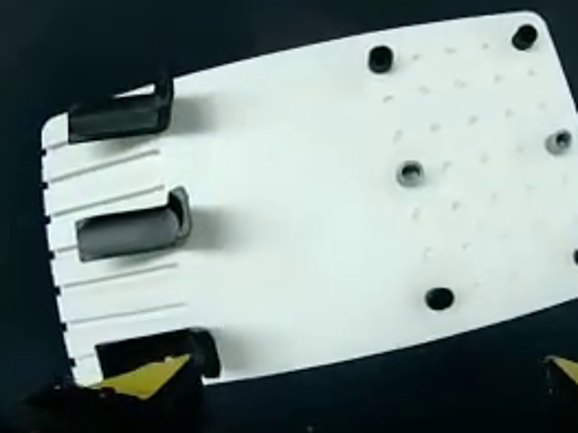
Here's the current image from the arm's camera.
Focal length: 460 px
Prompt: How far off is the board near (321, 194) from whoever took this picture? Measure in cm. Leave out the unit.
Response: 22.2

Prompt: How far are point (337, 262) and point (260, 251) from each other? Measure in cm. Leave out the unit.
Response: 3.7

Prompt: how far away is point (552, 304) from the camera in this shot
Measure in cm. Leave out the unit.
Response: 20.1

